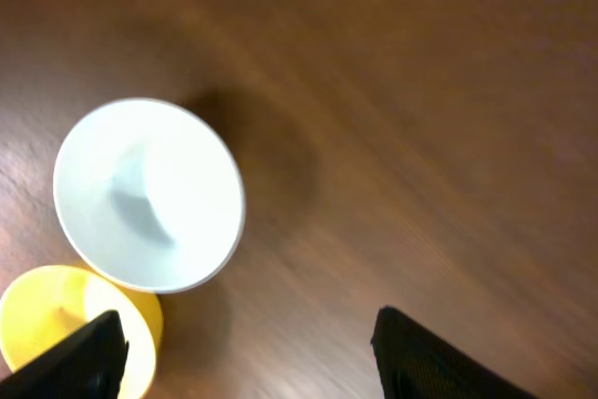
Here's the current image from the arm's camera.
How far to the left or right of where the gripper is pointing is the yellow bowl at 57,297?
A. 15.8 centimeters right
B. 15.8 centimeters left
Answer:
B.
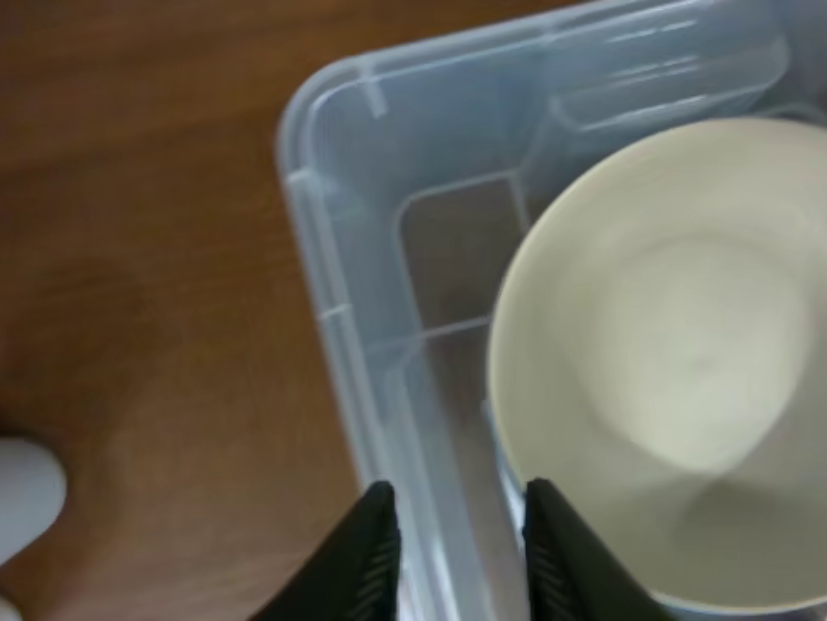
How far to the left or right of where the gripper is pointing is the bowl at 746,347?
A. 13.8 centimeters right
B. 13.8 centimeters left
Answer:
A.
